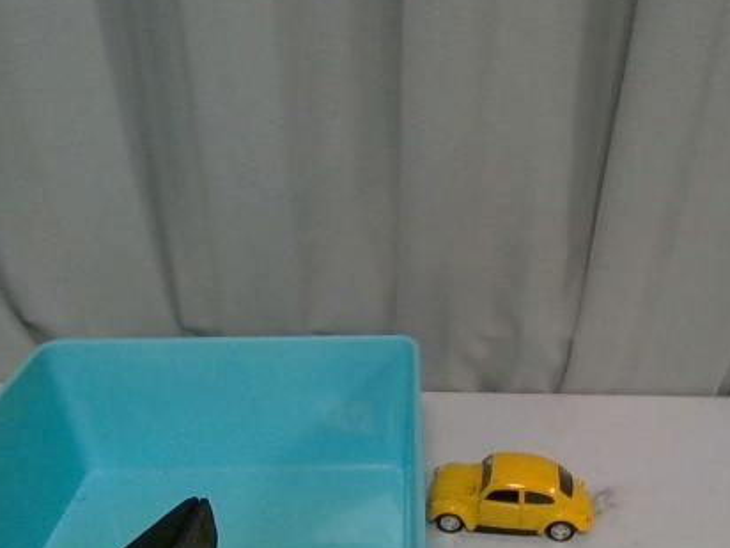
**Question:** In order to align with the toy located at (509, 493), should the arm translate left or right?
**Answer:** Right

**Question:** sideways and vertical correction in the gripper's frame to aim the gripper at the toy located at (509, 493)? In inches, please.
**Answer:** 1.7 in to the right, 8.7 in down

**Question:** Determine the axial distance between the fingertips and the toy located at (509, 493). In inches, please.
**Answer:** 10.0 in

